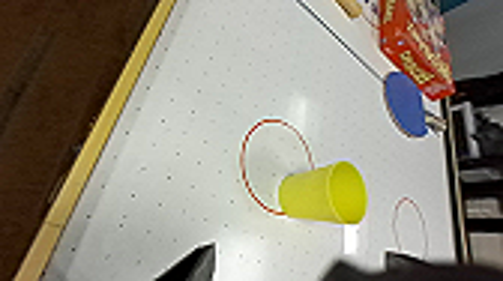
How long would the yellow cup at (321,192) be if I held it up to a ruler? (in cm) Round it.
about 10 cm

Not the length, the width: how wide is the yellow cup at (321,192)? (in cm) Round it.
about 5 cm

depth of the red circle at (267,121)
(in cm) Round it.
about 36 cm

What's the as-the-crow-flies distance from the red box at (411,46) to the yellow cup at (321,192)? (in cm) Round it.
about 50 cm

